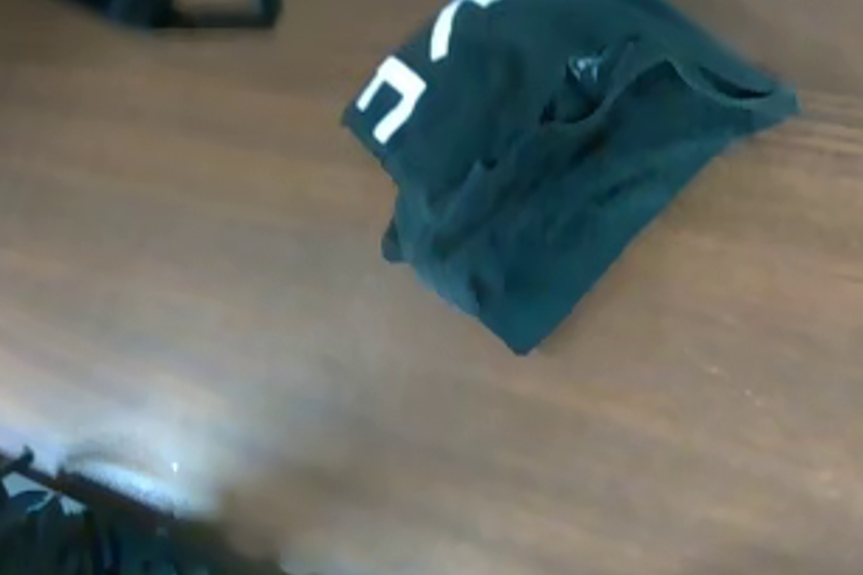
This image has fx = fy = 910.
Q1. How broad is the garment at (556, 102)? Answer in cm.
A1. ~22.0 centimeters

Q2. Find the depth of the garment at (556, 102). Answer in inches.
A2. ~20.5 inches

